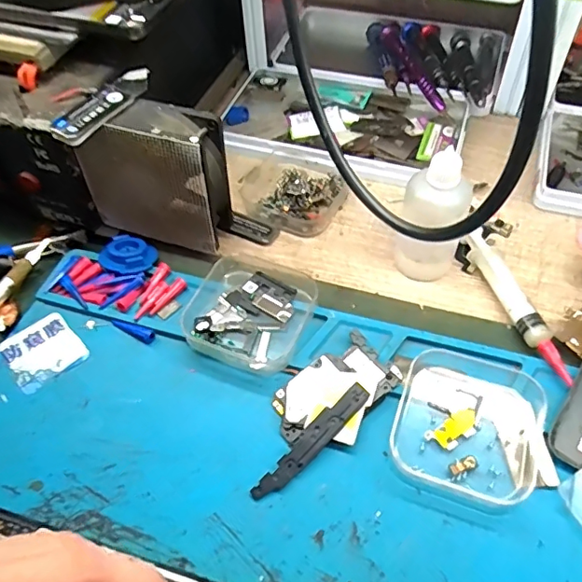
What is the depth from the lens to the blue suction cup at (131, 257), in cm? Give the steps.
Edge pixels: (98, 254), (158, 254)
Actual size parallel to the image plane ≈ 3.6 cm
Apparent size = 158 - 98 = 60 px
Focal length ≈ 530 px
Depth = focal length · actual size / apparent size = 530 · 3.6 / 60 = 31.8 cm
